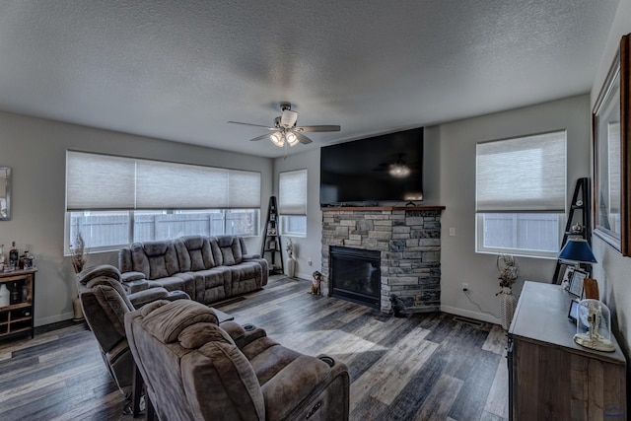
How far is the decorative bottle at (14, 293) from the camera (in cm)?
326.3
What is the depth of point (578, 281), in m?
2.209
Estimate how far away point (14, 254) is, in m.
3.295
